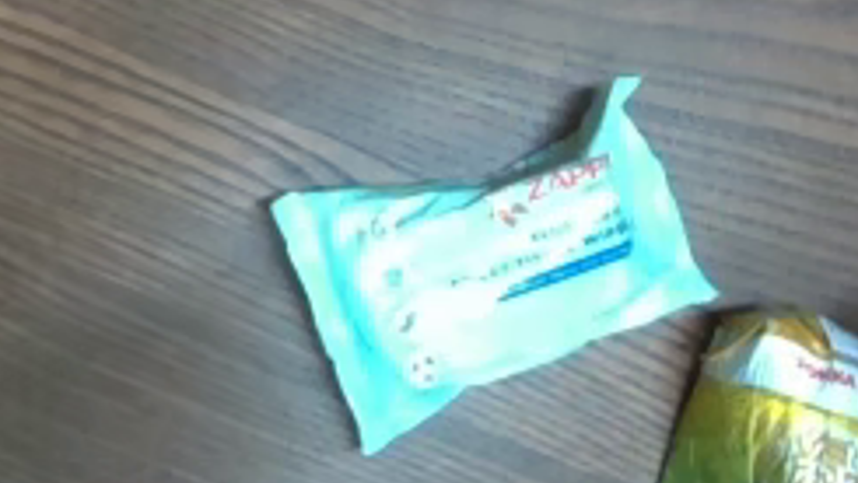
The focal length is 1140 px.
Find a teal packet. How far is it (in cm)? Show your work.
Location: (467, 278)
Edges: (319, 328), (669, 194)
Apparent size = √((669 - 319)² + (328 - 194)²) = 375 px
Physical size ≈ 12.3 cm
Distance = focal length × physical size / apparent size = 1140 × 12.3 / 375 = 37.4 cm
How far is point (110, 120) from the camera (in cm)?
37.2
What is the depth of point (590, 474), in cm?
38.1
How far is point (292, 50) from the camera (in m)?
0.379
